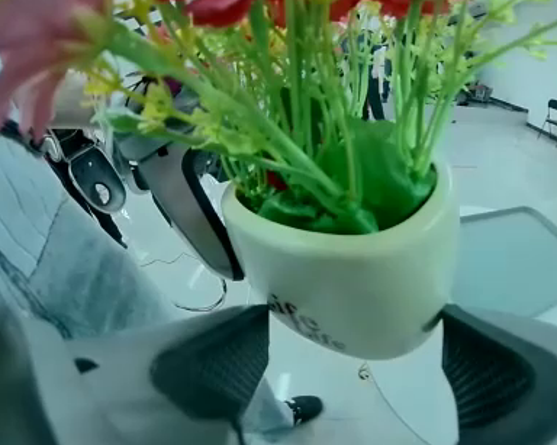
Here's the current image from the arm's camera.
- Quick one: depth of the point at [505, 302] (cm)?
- 20.6 cm.
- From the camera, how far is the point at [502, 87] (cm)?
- 243.2 cm.
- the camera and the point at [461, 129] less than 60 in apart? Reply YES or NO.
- NO.
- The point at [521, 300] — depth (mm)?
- 194 mm.
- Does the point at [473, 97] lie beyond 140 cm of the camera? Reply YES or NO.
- YES.
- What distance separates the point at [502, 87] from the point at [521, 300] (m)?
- 5.557 m.
